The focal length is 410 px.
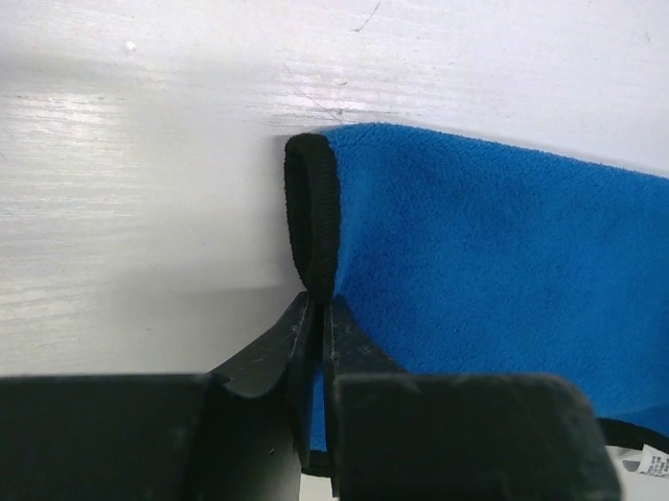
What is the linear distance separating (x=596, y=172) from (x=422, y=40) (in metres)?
0.091

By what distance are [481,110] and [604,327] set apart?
0.121m

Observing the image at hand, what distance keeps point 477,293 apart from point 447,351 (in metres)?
0.026

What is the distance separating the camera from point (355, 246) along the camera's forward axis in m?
0.142

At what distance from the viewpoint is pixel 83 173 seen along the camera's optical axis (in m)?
0.116

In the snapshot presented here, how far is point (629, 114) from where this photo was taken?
171mm

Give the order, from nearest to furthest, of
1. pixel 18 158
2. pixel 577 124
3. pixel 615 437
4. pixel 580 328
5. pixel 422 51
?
pixel 18 158, pixel 422 51, pixel 577 124, pixel 580 328, pixel 615 437

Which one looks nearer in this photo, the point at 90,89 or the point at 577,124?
the point at 90,89

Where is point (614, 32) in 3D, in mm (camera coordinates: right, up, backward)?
(108, 87, -158)

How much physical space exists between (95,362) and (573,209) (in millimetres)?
187

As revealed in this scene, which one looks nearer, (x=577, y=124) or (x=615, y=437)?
(x=577, y=124)

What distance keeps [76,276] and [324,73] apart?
0.098 metres

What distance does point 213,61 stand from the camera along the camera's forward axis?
11.8 centimetres

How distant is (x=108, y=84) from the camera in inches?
4.38

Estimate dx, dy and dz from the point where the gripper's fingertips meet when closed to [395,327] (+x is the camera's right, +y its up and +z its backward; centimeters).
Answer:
(2.8, -1.1, -0.6)

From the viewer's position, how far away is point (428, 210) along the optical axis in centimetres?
14.7

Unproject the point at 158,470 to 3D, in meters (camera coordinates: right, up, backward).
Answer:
(-0.013, -0.016, -0.030)

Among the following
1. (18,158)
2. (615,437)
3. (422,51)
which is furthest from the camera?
(615,437)

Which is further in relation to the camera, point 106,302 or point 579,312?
point 579,312

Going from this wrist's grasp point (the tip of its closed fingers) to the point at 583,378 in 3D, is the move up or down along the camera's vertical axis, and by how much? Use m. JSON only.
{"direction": "down", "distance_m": 0.042}

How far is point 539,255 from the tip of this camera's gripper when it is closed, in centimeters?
9.3

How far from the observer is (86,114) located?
11.2 centimetres

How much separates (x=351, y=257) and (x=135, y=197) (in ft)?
0.232

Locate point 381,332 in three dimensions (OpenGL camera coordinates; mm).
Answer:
(16, -29, -154)

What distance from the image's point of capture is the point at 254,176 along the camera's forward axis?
13.1 centimetres

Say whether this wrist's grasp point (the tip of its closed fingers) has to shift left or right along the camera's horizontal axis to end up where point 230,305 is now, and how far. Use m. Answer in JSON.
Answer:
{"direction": "left", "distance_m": 0.031}

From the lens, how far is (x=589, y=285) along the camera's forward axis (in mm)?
181
